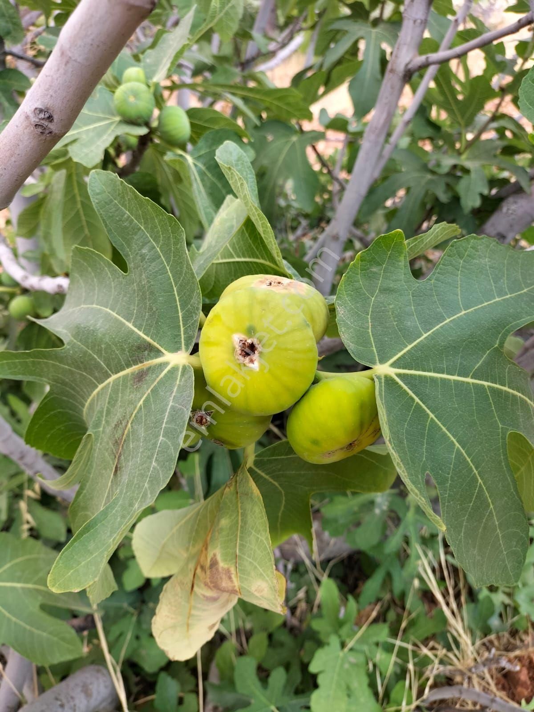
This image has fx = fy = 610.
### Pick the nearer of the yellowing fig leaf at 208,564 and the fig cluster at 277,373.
The fig cluster

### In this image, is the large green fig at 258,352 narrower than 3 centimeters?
No

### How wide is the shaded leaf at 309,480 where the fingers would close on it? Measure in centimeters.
Approx. 7.2 centimeters

